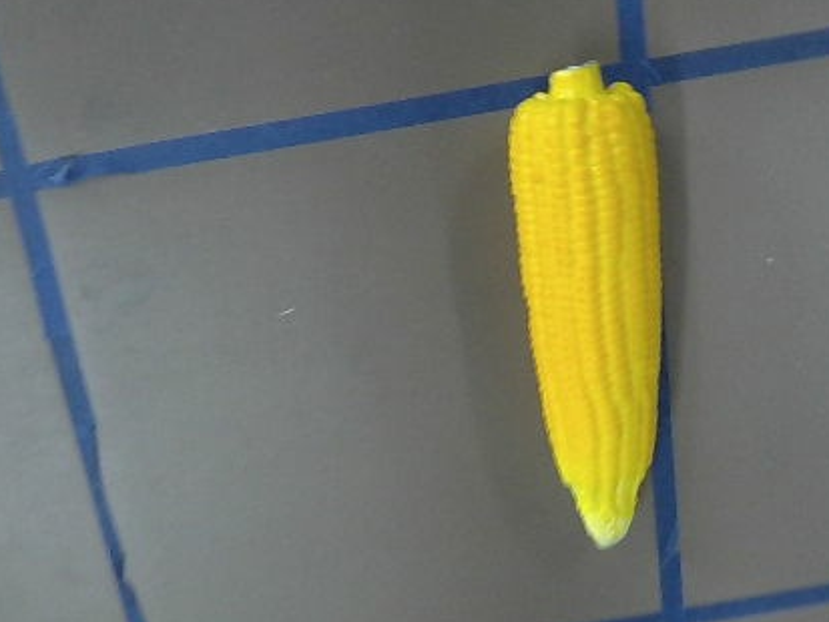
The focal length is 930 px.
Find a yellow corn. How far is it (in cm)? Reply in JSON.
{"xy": [583, 153], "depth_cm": 31.3}
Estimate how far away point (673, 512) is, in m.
0.41
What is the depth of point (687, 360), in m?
0.39
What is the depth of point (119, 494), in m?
0.40
